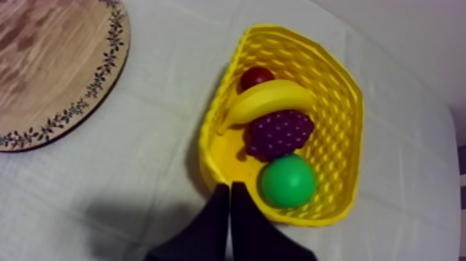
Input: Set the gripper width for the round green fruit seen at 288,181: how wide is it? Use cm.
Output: 7 cm
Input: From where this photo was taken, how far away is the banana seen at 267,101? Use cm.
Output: 31 cm
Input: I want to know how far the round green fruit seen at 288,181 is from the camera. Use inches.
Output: 12 in
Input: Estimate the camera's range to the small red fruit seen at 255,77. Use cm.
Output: 34 cm
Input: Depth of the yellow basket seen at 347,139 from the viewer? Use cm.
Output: 32 cm
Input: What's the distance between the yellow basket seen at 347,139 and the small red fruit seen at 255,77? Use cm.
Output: 14 cm
